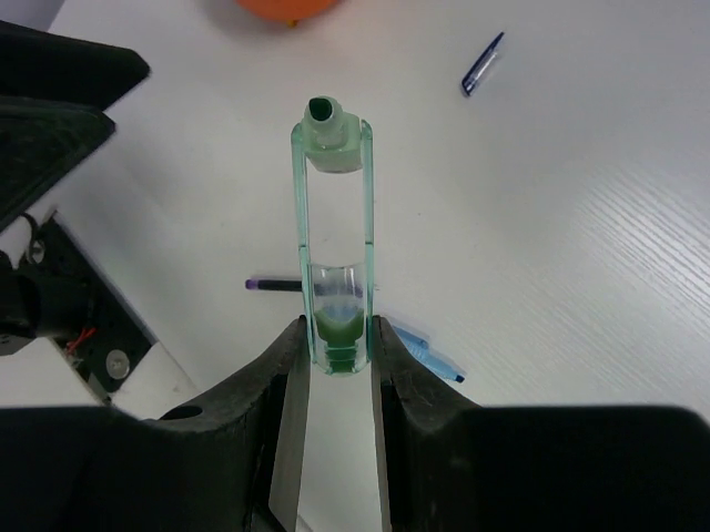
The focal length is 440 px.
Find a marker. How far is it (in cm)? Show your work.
Pixel: (469, 82)
Edges: (464, 91), (503, 32)
Apparent span = √((503 − 464)² + (91 − 32)²) = 71 px
Real span ≈ 5.0 cm
Depth = focal length × real span ÷ apparent span = 440 × 5.0 ÷ 71 = 31.0 cm
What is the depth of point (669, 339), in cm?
28.3
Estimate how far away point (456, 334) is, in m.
0.330
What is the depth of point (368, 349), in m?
0.149
